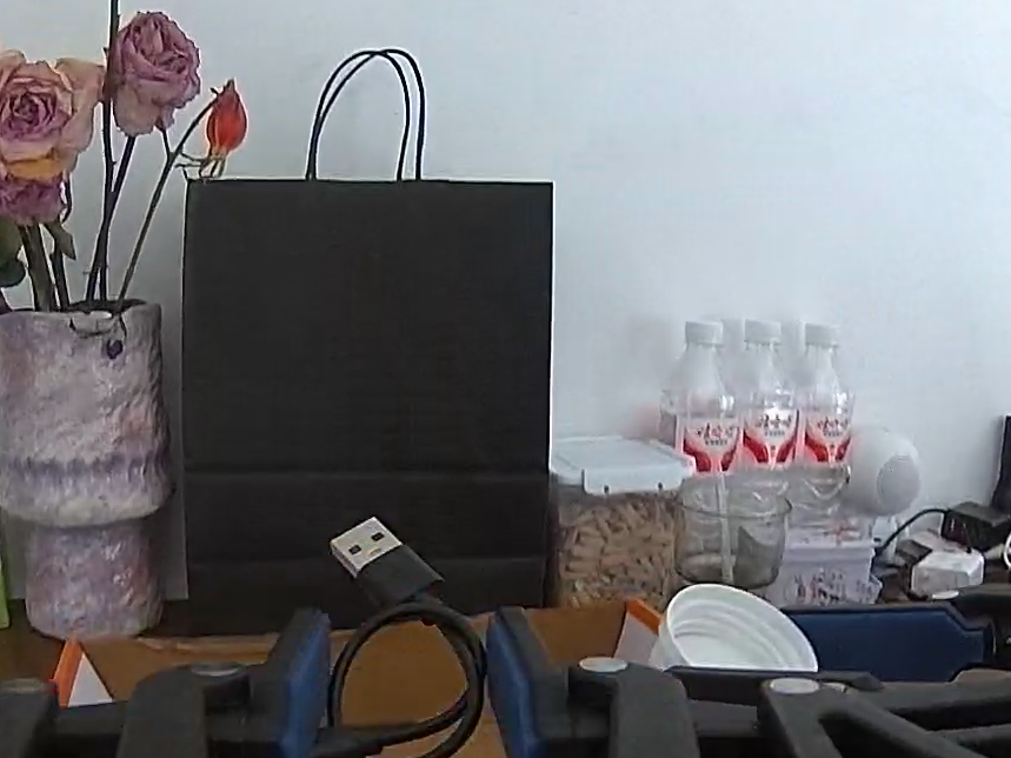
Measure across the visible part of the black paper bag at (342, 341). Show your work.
True span ≈ 24.4 cm
Edge pixels: (183, 341), (549, 341)
Span in the image = 549 - 183 = 366 px
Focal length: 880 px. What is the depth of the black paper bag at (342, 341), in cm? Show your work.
Distance from the camera = focal length × true span / span in the image = 880 × 24.4 / 366 = 58.7 cm
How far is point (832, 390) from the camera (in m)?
0.708
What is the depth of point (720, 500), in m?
0.620
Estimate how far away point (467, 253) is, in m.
0.577
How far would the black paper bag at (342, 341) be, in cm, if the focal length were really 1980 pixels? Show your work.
Distance from the camera = focal length × true span / span in the image = 1980 × 24.4 / 366 = 132.0 cm
